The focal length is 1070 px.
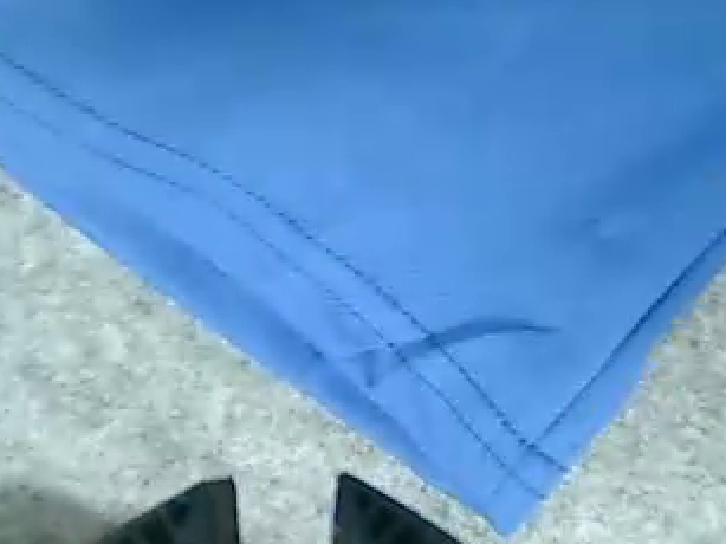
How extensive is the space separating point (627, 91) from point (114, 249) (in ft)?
0.344

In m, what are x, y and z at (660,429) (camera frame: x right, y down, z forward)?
(0.062, 0.033, 0.226)

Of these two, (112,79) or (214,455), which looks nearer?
(112,79)

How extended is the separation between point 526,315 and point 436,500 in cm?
5.1

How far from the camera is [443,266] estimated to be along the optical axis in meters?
0.209

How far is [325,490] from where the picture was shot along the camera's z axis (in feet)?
0.782

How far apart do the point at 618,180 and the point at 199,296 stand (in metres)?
0.085

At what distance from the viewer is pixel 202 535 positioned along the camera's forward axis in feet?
0.393

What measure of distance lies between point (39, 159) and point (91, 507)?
8.5 cm

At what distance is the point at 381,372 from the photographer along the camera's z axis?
213mm

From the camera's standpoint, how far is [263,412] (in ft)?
0.771

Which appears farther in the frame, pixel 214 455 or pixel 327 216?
pixel 214 455

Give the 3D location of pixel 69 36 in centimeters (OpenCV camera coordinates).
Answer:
(-5.6, -4.5, 20.4)

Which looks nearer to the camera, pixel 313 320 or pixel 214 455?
pixel 313 320

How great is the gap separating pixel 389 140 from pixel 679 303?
0.065 m

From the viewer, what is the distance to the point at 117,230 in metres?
0.215

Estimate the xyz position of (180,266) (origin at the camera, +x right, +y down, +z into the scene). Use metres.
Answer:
(-0.037, -0.001, 0.216)

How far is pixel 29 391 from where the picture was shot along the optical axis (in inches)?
9.46

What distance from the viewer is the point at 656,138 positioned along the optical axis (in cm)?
20.5

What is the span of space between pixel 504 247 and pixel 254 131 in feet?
0.175

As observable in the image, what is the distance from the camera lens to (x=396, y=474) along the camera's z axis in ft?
0.770
